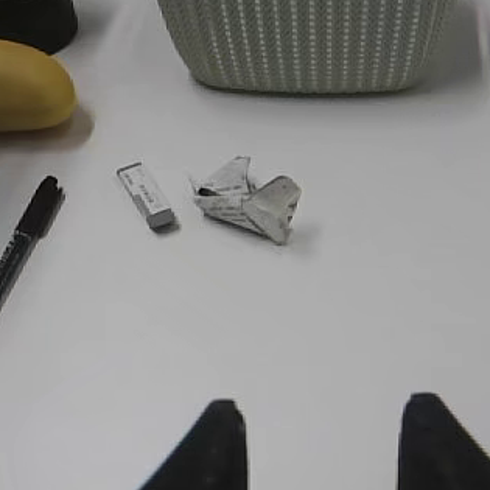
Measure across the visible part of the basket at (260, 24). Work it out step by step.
Real size ≈ 18.0 cm
Edges: (167, 24), (445, 24)
Size in the image = 445 - 167 = 278 px
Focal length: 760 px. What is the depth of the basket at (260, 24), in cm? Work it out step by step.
Depth = focal length × real size / size in the image = 760 × 18.0 / 278 = 49.2 cm
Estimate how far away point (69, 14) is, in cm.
57.3
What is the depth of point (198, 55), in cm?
51.2
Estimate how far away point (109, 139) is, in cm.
50.7
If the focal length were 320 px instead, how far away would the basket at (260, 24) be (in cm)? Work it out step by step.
Depth = focal length × real size / size in the image = 320 × 18.0 / 278 = 20.7 cm
